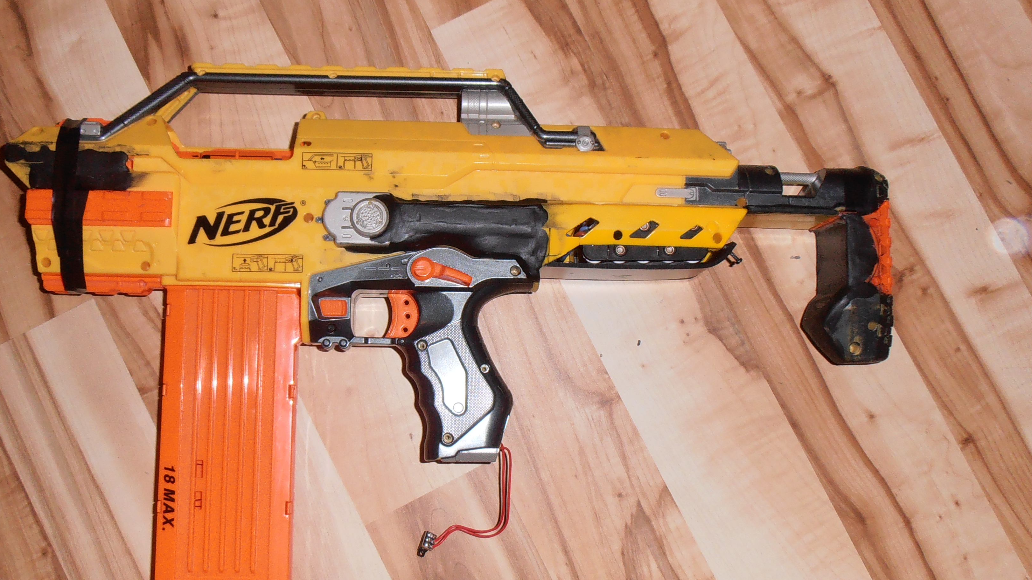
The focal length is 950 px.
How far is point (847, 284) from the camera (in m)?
0.60
